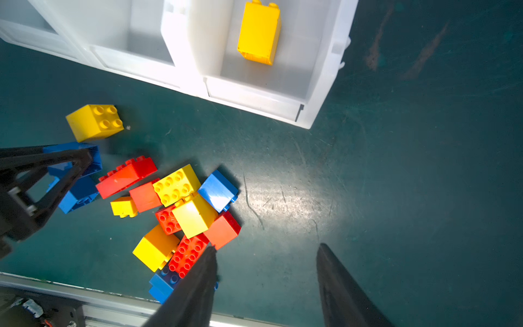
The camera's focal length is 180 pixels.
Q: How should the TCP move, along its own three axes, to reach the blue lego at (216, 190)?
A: 5.5 cm to the left; 4.5 cm down; 12.2 cm forward
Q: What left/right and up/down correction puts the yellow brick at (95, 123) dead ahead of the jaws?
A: 19.7 cm to the left; 2.6 cm up
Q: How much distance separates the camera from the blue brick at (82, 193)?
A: about 24.7 cm
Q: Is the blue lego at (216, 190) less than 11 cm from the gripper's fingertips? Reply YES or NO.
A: NO
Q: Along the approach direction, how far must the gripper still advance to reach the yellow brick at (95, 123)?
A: about 14.6 cm
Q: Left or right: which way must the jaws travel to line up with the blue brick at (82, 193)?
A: left
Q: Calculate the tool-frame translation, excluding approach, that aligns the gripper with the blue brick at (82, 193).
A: 24.2 cm to the left; 6.2 cm down
